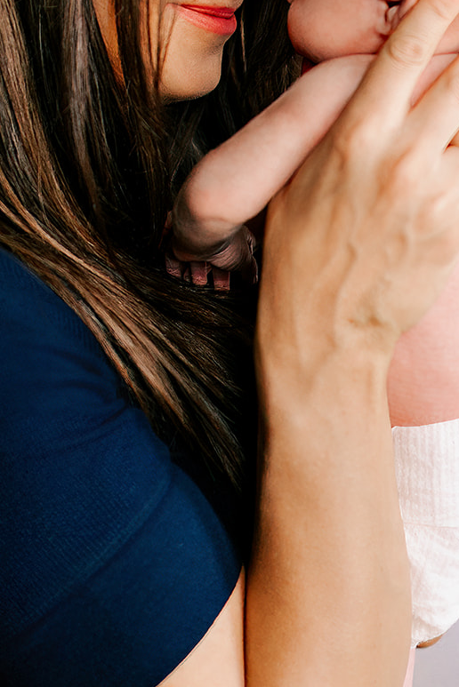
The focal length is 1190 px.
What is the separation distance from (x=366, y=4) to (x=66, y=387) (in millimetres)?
474

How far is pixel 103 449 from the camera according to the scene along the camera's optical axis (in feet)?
2.13

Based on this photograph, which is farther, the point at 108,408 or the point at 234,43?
the point at 234,43

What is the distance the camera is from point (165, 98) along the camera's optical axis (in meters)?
0.94

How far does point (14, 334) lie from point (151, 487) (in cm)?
11

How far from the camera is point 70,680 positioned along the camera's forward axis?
64 centimetres

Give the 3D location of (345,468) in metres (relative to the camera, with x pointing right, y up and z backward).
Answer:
(0.07, -0.07, -0.72)

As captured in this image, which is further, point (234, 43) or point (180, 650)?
point (234, 43)

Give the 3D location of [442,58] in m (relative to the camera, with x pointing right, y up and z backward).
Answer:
(0.17, 0.22, -0.91)

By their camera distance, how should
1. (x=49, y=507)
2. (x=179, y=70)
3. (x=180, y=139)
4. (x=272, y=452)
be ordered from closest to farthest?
(x=49, y=507), (x=272, y=452), (x=179, y=70), (x=180, y=139)

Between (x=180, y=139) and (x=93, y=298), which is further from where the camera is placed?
(x=180, y=139)

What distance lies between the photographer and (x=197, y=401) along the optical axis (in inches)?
32.1

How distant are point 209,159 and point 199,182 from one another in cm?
2

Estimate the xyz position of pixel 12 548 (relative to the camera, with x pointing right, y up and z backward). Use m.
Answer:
(-0.11, -0.10, -0.62)

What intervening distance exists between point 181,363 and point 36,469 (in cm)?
21

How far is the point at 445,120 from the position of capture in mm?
775

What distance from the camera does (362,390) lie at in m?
0.74

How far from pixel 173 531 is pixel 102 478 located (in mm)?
55

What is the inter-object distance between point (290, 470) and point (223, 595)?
0.27 ft

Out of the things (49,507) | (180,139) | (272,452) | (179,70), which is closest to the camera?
(49,507)

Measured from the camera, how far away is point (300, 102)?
2.87ft

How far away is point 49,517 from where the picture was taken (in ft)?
2.04

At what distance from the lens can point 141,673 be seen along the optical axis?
648mm
